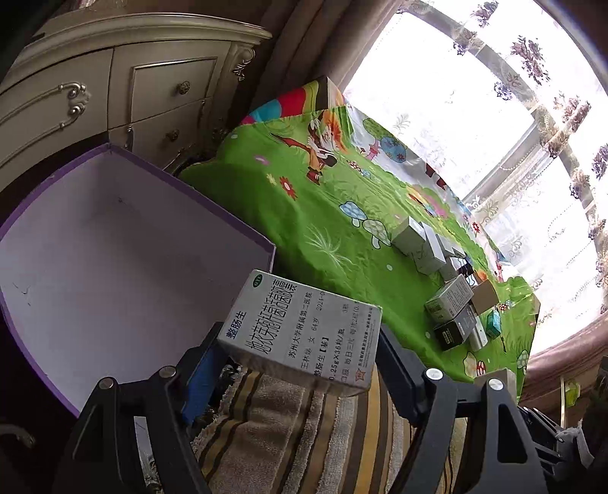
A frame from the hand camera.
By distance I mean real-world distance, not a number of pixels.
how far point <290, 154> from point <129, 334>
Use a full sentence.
Point <290, 154> and point <129, 334> are 0.34 m apart.
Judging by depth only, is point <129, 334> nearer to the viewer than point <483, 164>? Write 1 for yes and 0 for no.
1
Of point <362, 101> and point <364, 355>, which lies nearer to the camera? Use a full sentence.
For point <362, 101> versus point <364, 355>, closer to the camera is point <364, 355>.
